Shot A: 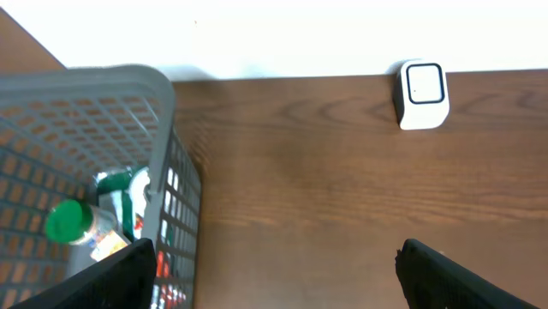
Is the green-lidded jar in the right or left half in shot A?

left

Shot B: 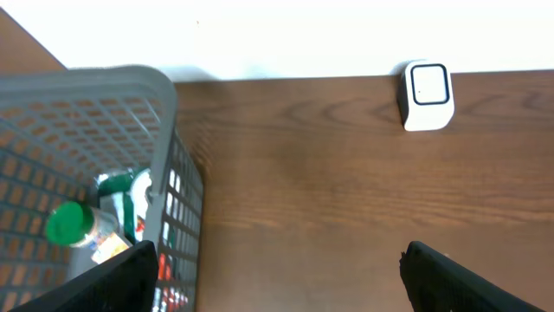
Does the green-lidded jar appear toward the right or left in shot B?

left

